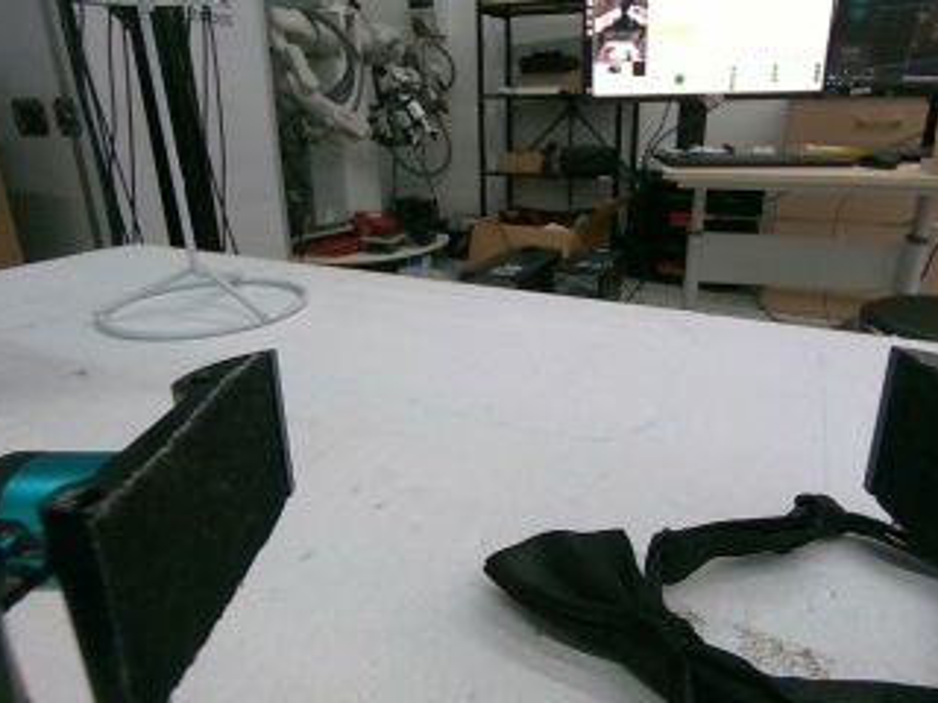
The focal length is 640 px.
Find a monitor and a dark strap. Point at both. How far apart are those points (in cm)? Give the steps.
Monitor: at (666, 48), depth ≈ 160.8 cm
Dark strap: at (567, 572), depth ≈ 17.9 cm
Offset in the image plane ≈ 91.2 cm
Depth offset = 160.8 − 17.9 = 142.9 cm
Total distance = √(offset in the image plane² + depth offset²) = √(91.2² + 142.9²) = 169.5 cm
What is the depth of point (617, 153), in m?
2.949
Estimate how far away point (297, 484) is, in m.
0.242
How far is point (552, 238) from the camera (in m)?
2.600
